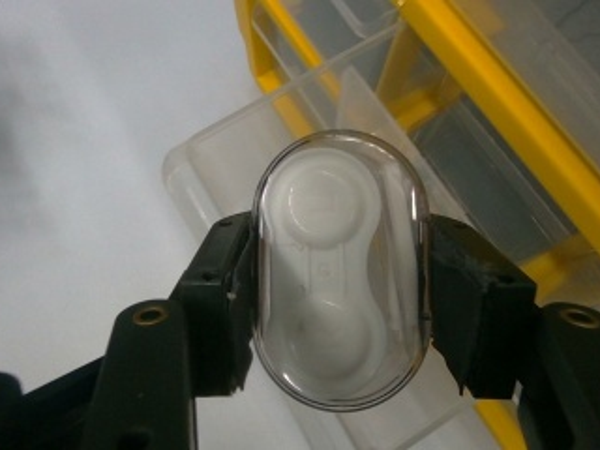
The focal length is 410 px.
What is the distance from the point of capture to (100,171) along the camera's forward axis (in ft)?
1.135

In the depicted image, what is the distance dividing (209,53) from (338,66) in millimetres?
270

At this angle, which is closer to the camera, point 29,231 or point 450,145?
point 450,145

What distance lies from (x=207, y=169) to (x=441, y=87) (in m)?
0.150

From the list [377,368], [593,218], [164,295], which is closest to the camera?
[377,368]

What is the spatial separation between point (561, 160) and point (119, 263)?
0.307 metres

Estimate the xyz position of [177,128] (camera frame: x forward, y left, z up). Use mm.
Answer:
(357, 108, 85)

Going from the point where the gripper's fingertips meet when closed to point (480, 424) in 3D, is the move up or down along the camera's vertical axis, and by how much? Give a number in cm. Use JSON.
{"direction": "down", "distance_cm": 14.0}

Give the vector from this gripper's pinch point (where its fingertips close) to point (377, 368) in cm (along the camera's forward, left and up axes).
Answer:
(-3.5, -0.7, -2.1)

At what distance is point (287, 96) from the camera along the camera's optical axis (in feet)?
0.484

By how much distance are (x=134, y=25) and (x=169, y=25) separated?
0.112ft

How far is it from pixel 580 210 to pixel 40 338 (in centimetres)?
35.1

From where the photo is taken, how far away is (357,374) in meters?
0.077

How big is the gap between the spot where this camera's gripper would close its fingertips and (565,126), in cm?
7.7

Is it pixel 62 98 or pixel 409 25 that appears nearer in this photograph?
pixel 409 25

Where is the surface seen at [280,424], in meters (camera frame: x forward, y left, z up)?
(0.296, 0.014, -0.145)

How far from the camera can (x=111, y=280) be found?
0.322 metres

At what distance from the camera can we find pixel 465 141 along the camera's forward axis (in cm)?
22.8

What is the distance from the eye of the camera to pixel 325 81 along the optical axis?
0.492 ft

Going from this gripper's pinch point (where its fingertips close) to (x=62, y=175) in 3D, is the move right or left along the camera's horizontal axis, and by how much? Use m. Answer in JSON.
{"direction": "left", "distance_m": 0.210}

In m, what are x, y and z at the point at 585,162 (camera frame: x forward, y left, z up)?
(0.116, -0.081, 0.018)

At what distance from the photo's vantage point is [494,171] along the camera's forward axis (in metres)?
0.221

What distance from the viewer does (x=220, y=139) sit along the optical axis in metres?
0.141

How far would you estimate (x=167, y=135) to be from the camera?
1.165ft

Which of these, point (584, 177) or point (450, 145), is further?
point (450, 145)

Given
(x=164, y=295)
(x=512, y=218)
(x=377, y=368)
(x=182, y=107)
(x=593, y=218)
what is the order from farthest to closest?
(x=182, y=107) → (x=164, y=295) → (x=512, y=218) → (x=593, y=218) → (x=377, y=368)

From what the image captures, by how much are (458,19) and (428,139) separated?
0.357ft
